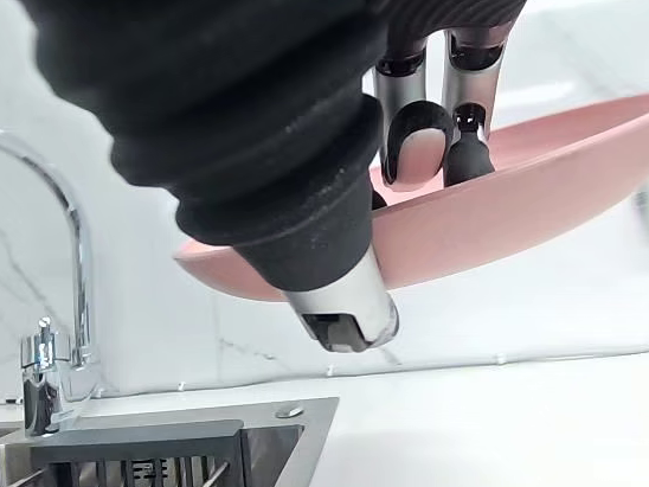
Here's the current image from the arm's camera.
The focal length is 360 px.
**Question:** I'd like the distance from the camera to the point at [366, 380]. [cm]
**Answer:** 44.5

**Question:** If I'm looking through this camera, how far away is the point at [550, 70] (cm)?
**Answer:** 41.2

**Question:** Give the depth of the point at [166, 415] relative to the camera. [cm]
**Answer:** 42.2

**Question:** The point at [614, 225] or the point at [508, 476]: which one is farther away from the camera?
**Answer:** point at [614, 225]

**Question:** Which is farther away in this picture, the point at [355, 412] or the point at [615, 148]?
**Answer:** point at [355, 412]

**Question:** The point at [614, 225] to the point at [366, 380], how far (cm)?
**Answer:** 34.0

